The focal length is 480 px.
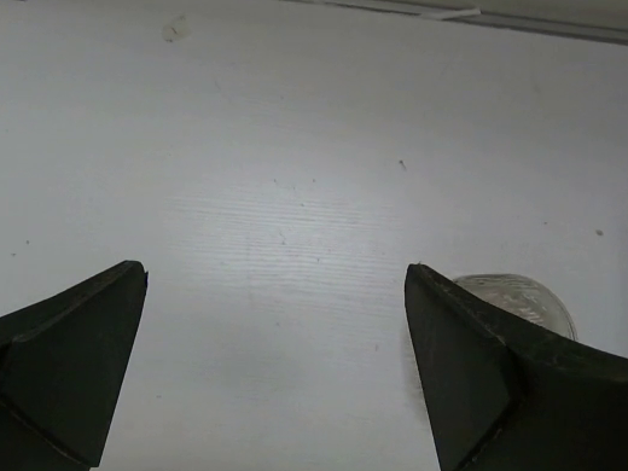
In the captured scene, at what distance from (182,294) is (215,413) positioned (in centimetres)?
10.5

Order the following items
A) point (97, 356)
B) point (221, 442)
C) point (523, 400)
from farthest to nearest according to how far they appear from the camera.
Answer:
1. point (221, 442)
2. point (97, 356)
3. point (523, 400)

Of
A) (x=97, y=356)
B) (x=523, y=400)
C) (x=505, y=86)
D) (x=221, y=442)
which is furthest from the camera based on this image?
(x=505, y=86)

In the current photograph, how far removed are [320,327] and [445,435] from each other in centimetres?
31.2

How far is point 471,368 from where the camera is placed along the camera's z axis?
96mm

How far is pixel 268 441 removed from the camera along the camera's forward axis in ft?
1.308

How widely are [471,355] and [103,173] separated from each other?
0.411 m

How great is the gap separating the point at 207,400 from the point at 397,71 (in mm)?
365

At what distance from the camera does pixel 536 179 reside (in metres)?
0.479

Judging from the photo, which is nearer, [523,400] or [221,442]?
[523,400]

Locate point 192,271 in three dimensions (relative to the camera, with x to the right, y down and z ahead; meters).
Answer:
(-0.109, 0.032, 0.420)

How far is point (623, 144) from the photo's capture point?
0.500m

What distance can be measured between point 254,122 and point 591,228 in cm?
34.6

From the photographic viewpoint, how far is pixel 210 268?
0.422 meters

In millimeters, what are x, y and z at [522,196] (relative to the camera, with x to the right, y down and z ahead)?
(204, -39, 474)

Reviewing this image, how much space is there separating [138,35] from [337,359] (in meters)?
0.369

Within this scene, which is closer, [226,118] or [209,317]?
[209,317]

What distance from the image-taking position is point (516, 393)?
7.7 cm

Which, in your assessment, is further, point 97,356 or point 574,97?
point 574,97

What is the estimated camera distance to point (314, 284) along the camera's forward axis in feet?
1.412

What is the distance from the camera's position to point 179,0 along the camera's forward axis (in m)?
0.474

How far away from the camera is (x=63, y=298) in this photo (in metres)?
0.106

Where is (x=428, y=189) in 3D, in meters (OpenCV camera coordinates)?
(0.110, -0.045, 0.463)
